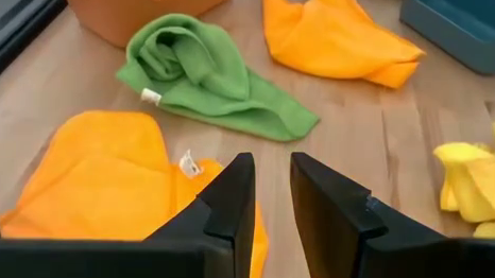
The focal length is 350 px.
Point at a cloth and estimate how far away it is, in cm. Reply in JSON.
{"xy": [186, 65], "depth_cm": 40.5}
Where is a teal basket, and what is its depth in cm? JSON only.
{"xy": [474, 10], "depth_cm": 57.0}
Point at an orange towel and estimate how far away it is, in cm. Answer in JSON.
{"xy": [105, 191], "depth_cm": 32.1}
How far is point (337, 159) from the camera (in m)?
0.382
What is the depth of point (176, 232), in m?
0.061
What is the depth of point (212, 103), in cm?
41.0
